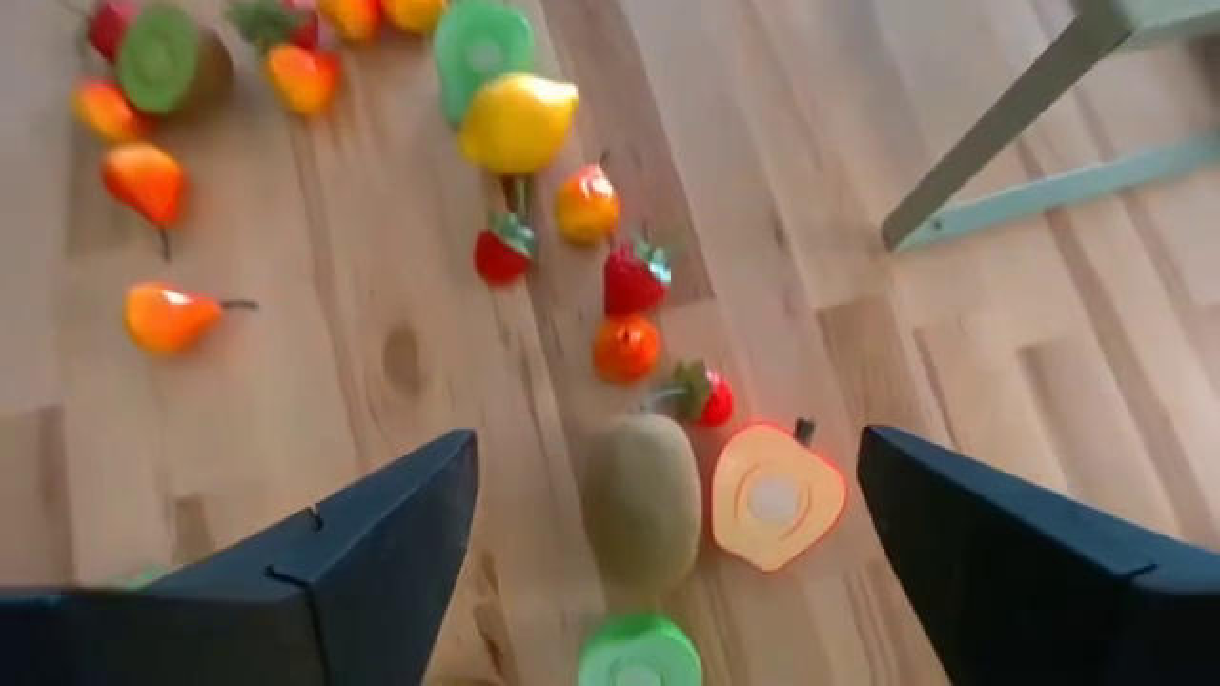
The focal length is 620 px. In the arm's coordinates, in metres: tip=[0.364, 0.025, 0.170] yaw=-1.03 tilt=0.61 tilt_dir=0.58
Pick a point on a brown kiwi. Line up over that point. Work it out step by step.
Brown kiwi: pixel (643, 500)
Spot straight below the gripper: (659, 477)
Offset right in the image: about -0.007 m
Offset up in the image: about -0.009 m
Image right, in the arm's axes = (cos(yaw), sin(yaw)) = (cos(-1.03), sin(-1.03)) = (0.515, -0.857)
Image up, in the arm's axes = (-sin(yaw), cos(yaw)) = (0.857, 0.515)
Move = offset right * image right + offset up * image up = -0.007 * (0.515, -0.857) + (-0.009) * (0.857, 0.515) = (-0.011, 0.001) m
Target = tip + move = (0.364, 0.025) + (-0.011, 0.001) = (0.353, 0.026) m
Distance to move = sqrt((-0.011)^2 + 0.001^2) = 0.011 m
Already lined up (within 0.02 m)? 0.011 < 0.02, so yes
